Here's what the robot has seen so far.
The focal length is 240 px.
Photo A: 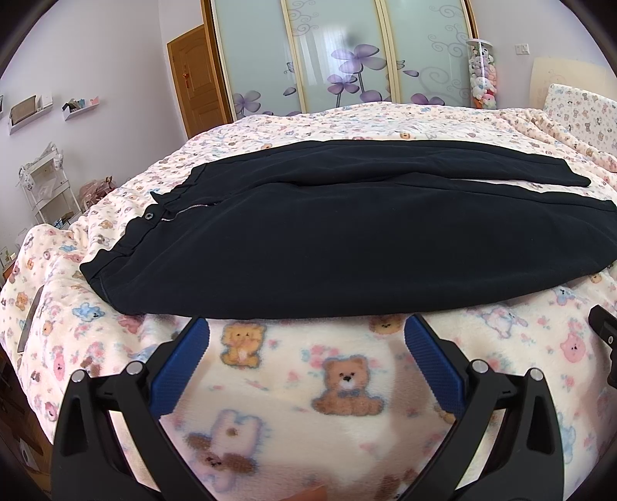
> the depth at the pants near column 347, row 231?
0.199 m
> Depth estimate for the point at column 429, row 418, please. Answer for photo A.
0.081 m
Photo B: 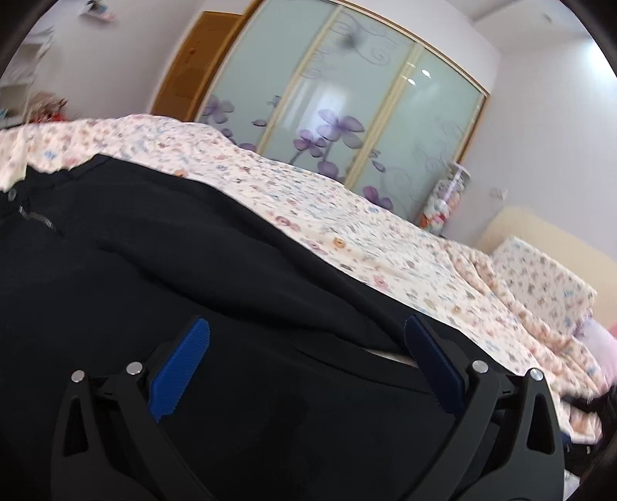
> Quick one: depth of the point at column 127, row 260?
0.148 m
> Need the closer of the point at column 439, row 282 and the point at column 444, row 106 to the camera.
the point at column 439, row 282
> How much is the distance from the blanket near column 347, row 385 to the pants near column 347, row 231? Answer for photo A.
0.127 m
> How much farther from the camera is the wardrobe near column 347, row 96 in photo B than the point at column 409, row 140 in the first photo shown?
1.262 m
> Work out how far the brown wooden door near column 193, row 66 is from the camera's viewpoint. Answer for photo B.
1.884 m
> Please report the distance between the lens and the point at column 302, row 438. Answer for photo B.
0.109 m
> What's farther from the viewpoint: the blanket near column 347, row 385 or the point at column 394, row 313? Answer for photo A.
the point at column 394, row 313
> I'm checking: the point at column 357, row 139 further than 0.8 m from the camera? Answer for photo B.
yes
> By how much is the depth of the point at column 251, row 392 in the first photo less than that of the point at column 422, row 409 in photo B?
0.058 m
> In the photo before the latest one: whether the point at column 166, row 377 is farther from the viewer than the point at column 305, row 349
no
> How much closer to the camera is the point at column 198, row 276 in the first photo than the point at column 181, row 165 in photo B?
0.288 m
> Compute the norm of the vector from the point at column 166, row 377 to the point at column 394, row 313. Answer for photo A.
0.124 m
